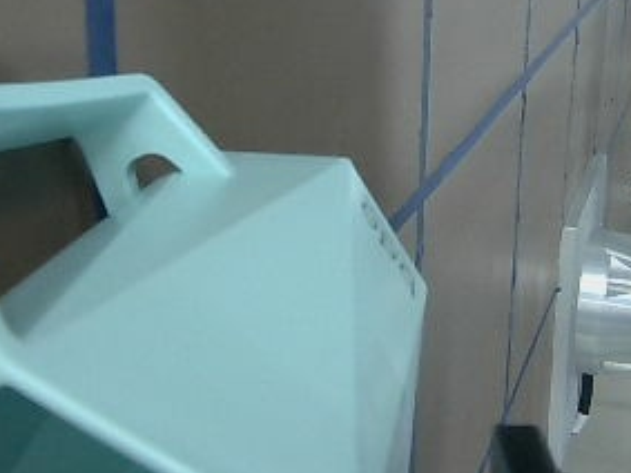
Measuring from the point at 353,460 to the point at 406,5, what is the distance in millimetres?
288

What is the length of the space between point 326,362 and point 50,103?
62 millimetres

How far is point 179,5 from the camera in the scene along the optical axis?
0.757 feet

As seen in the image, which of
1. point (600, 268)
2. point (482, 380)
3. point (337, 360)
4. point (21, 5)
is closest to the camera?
point (337, 360)

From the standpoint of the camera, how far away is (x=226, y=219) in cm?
16.7

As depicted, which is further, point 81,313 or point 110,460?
point 110,460

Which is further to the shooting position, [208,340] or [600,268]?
[600,268]

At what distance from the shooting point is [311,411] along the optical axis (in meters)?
0.14

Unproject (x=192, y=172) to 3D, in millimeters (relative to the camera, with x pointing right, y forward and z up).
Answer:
(-23, 197, 12)

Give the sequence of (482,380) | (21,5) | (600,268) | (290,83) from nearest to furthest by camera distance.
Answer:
(21,5)
(290,83)
(482,380)
(600,268)

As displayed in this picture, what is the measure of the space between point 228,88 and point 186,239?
4.35 inches

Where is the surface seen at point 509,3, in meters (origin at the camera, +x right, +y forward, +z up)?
(0.112, 0.586, 0.135)

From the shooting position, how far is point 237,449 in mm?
125

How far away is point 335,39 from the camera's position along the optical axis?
327mm

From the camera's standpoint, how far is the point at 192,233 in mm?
161

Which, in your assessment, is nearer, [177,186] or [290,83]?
[177,186]

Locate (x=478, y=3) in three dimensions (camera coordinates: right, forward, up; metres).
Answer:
(0.082, 0.512, 0.117)

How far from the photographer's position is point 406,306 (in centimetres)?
19.5

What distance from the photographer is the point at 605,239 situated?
3.475 feet

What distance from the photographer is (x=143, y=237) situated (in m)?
0.16

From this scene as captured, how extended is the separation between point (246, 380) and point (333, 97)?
210 millimetres

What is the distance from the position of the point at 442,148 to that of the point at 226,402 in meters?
0.36

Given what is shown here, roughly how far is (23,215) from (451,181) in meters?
0.34
